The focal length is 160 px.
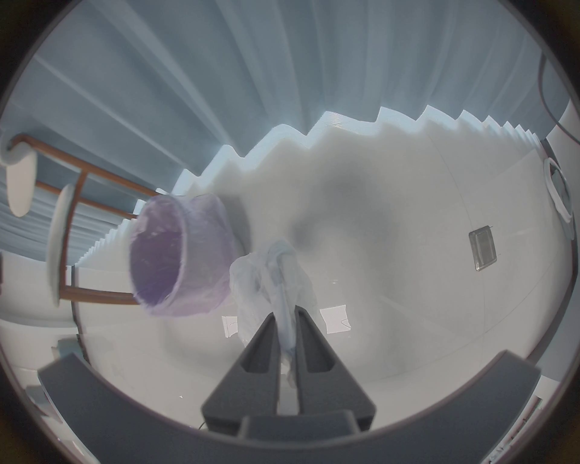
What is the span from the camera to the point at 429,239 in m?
0.332

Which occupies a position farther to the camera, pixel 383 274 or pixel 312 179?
pixel 312 179

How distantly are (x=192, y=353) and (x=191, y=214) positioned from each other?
0.583 meters

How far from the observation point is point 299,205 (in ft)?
1.475

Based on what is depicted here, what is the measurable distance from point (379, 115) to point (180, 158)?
0.734 metres

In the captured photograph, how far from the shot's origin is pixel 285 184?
0.477 metres

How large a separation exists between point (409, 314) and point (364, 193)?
0.349m

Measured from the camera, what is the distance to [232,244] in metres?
0.351

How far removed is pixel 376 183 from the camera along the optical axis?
0.400m

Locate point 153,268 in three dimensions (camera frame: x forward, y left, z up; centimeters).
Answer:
(32.1, 35.4, -9.5)

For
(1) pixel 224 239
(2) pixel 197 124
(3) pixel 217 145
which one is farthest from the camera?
(3) pixel 217 145

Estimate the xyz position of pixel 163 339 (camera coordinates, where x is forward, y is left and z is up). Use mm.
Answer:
(509, 589, -501)

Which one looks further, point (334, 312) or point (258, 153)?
point (258, 153)

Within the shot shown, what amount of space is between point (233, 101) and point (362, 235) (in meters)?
0.503

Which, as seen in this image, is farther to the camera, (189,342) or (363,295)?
(189,342)

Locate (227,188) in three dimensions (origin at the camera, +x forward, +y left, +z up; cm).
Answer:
(54.0, 23.0, 16.2)

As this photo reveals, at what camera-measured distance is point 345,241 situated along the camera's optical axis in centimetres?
39.6

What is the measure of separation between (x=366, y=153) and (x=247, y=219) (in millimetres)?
430

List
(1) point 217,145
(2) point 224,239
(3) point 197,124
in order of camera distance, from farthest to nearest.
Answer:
1. (1) point 217,145
2. (3) point 197,124
3. (2) point 224,239

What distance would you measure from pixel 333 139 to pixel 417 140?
0.967 feet

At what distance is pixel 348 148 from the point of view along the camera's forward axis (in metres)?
0.444

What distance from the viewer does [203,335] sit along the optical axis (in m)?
0.461

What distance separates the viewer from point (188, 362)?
1.489 feet
